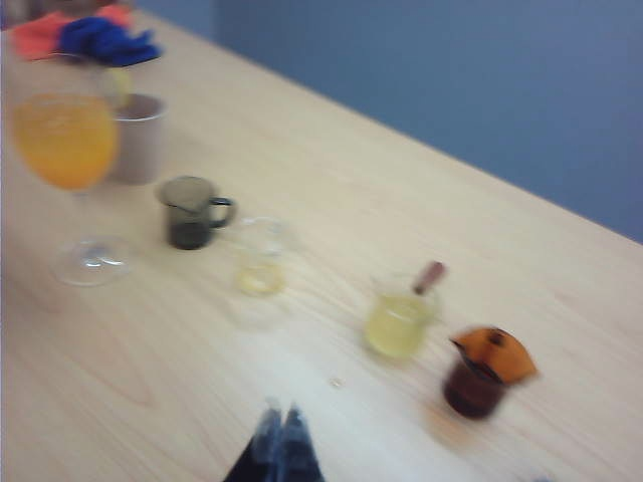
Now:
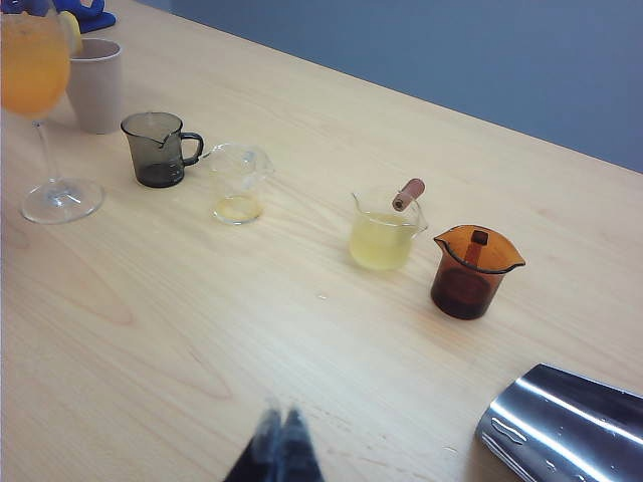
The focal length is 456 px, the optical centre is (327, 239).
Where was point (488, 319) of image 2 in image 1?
[496, 420]
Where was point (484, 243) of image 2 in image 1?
[500, 345]
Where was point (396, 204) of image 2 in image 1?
[415, 289]
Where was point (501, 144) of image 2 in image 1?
[527, 213]
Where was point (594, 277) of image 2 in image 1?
[609, 378]
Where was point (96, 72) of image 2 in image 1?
[137, 132]
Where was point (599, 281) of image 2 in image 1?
[613, 383]
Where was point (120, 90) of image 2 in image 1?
[157, 146]
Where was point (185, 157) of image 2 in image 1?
[215, 219]
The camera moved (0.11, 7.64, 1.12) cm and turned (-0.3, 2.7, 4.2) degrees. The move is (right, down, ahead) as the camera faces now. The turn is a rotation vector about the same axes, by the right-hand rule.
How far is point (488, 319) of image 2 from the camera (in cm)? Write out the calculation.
Match in image 1: (496, 420)
Lens distortion: small
Corrected for the turn = (496, 420) rotated by (0.3, -2.7, -4.2) degrees = (484, 402)
Disparity in y = 402 − 319 = 83 px
Pixels from centre = 402 − 239 = 163 px
Depth = (focal length × move down − pixels from centre × move ahead) ÷ disparity = (456 × 7.64 − 163 × 1.12) ÷ 83 = (3483.84 − 182.56) ÷ 83 = 3301.28 ÷ 83 = 39.8 cm
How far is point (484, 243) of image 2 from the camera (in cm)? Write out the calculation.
Match in image 1: (500, 345)
Lens distortion: small
Corrected for the turn = (500, 345) rotated by (0.3, -2.7, -4.2) degrees = (483, 329)
Disparity in y = 329 − 243 = 86 px
Pixels from centre = 329 − 239 = 90 px
Depth = (focal length × move down − pixels from centre × move ahead) ÷ disparity = (456 × 7.64 − 90 × 1.12) ÷ 86 = (3483.84 − 100.8) ÷ 86 = 3383.04 ÷ 86 = 39.3 cm
